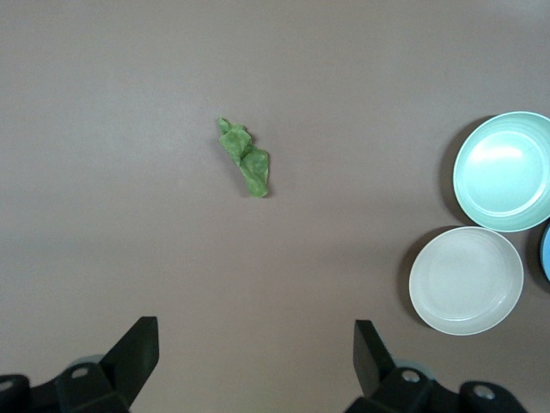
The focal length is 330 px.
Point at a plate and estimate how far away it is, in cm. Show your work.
Location: (467, 274)
Edge pixels: (425, 322), (507, 240)
Apparent size = √((507 − 425)² + (322 − 240)²) = 116 px
Actual size ≈ 19.7 cm
Depth = focal length × actual size ÷ apparent size = 330 × 19.7 ÷ 116 = 56.0 cm
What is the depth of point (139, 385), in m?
0.129
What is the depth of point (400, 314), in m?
0.609
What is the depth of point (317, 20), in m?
0.538
